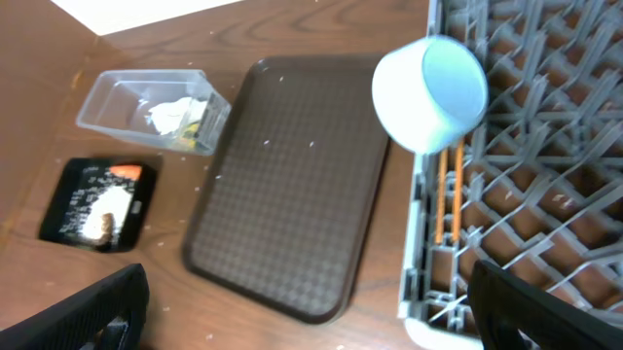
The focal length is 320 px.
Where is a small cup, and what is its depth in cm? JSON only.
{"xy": [429, 81], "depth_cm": 28.1}
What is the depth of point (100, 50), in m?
0.915
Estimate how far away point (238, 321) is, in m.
0.455
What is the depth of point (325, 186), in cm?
46.6
